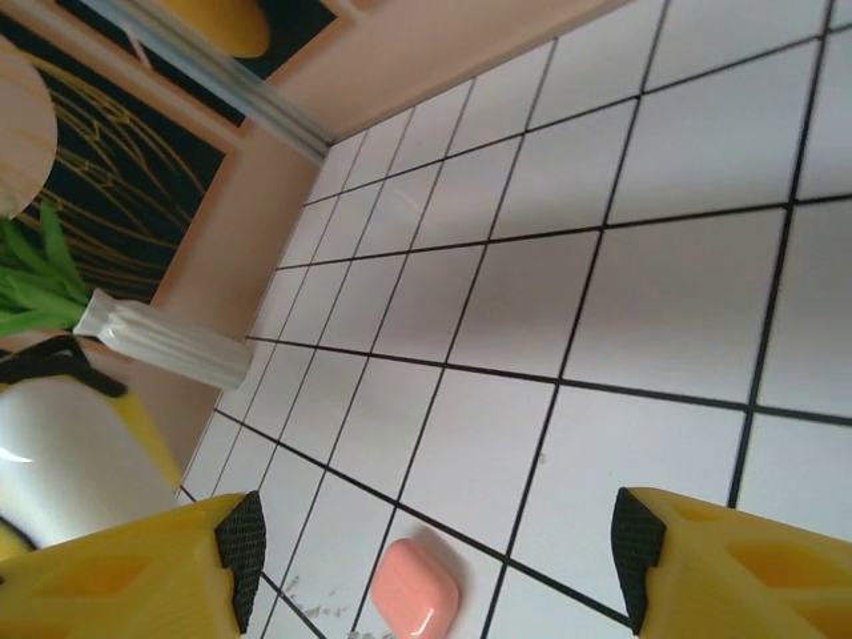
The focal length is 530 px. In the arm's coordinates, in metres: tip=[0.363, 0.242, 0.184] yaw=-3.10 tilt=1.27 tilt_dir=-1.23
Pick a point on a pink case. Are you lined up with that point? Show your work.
Pink case: at (416, 595)
Where the gripper would land if lowered straight down: (769, 633)
Error right in the picture ≈ -0.162 m
Error up in the picture ≈ 0.036 m
Picture right, in the arm's axes = (cos(yaw), sin(yaw)) = (cos(-3.10), sin(-3.10)) = (-0.999, -0.042)
Picture up, in the arm's axes = (-sin(yaw), cos(yaw)) = (0.042, -0.999)
Move = error right × picture right + error up × picture up = -0.162 × (-0.999, -0.042) + 0.036 × (0.042, -0.999) = (0.163, -0.029) m
Target = tip + move = (0.363, 0.242) + (0.163, -0.029) = (0.526, 0.213) m
Distance to move = √(0.163² + (-0.029)²) = 0.166 m
Lined up (within 0.02 m)? 0.166 ≥ 0.02, so no
